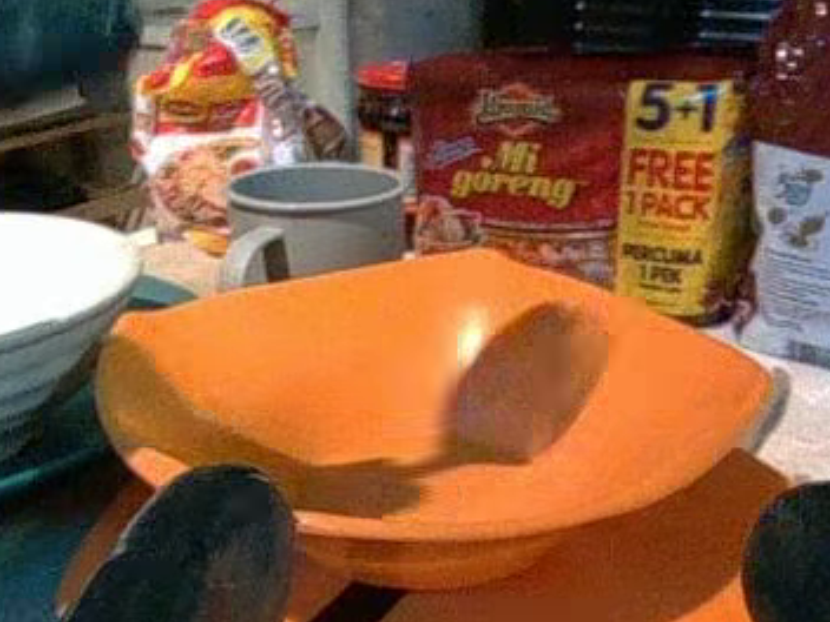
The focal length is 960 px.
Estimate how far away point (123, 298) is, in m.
0.332
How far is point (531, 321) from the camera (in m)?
0.354
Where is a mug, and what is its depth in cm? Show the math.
Location: (312, 217)
Opposite edges: (234, 231), (401, 201)
Apparent span = √((401 − 234)² + (231 − 201)²) = 170 px
Real span ≈ 7.3 cm
Depth = focal length × real span / apparent span = 960 × 7.3 / 170 = 41.2 cm
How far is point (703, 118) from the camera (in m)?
0.441
